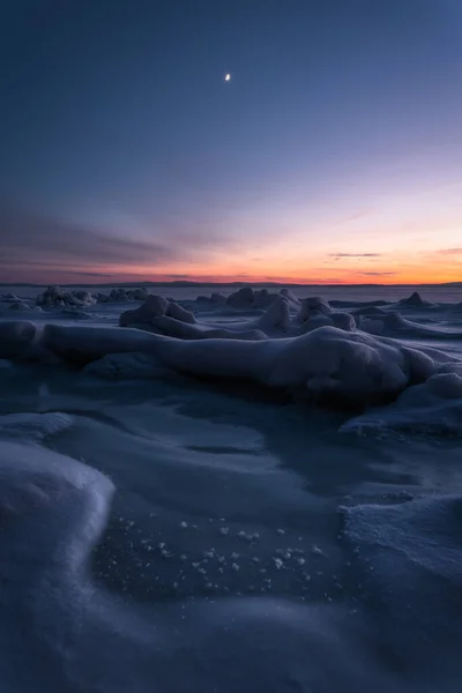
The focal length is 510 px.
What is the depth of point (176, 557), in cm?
206.2
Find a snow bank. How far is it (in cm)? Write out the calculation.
Pixel: (269, 360)
Edges: (47, 340), (429, 374)
Span in the image = sqrt((429 - 47)^2 + (374 - 340)^2) = 384 px
True span: about 278.4 cm
Depth = focal length * true span / span in the image = 510 * 278.4 / 384 = 369.8 cm
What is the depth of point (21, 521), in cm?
205.5
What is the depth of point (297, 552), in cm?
209.7
